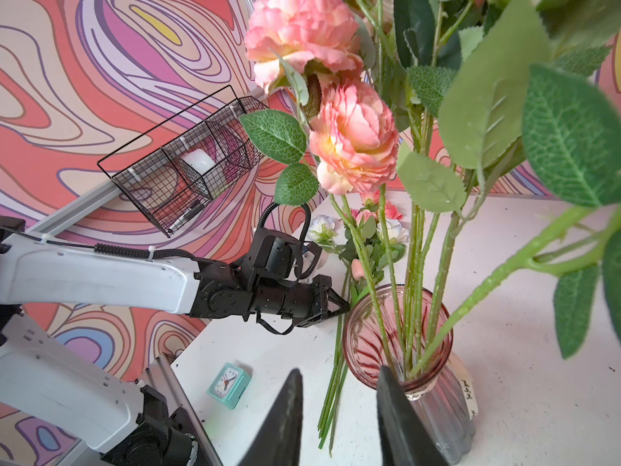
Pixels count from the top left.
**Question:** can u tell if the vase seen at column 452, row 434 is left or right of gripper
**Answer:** right

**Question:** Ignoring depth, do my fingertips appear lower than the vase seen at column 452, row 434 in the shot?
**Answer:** no

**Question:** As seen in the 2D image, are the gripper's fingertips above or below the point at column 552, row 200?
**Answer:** below

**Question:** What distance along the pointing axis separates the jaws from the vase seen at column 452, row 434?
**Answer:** 3.5 in

